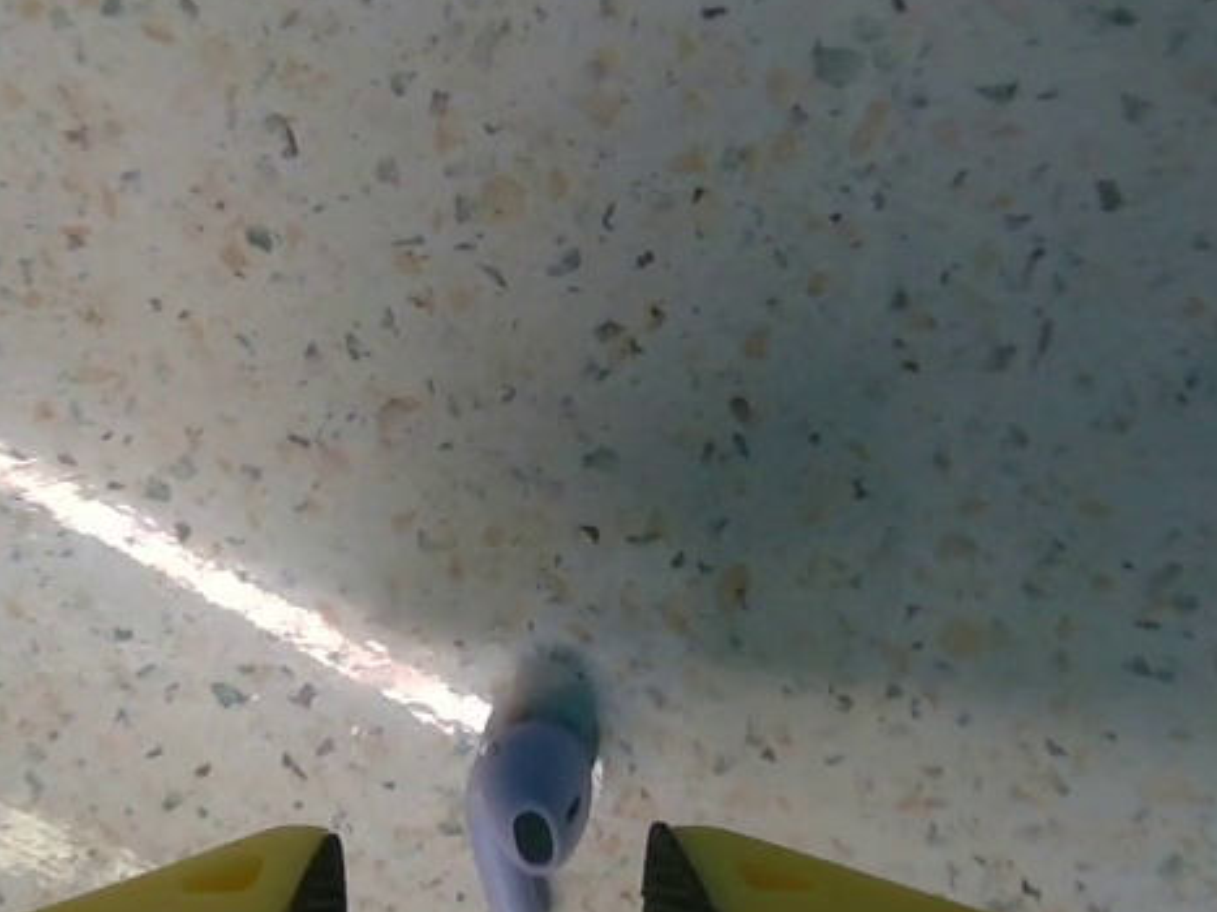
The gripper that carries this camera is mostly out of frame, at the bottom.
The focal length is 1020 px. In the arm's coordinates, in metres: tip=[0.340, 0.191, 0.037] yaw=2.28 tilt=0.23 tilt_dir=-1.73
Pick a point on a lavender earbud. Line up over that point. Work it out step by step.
Lavender earbud: at (530, 819)
Spot straight below the gripper: (513, 785)
Error right in the picture ~ 0.001 m
Error up in the picture ~ -0.003 m
Picture right, in the arm's axes = (cos(yaw), sin(yaw)) = (cos(2.28), sin(2.28)) = (-0.651, 0.759)
Picture up, in the arm's axes = (-sin(yaw), cos(yaw)) = (-0.759, -0.651)
Move = error right * picture right + error up * picture up = 0.001 * (-0.651, 0.759) + (-0.003) * (-0.759, -0.651) = (0.002, 0.003) m
Goal = tip + move = (0.340, 0.191) + (0.002, 0.003) = (0.342, 0.194) m
Distance to move = sqrt(0.002**2 + 0.003**2) = 0.004 m
Already lined up (within 0.02 m)? 0.004 < 0.02, so yes
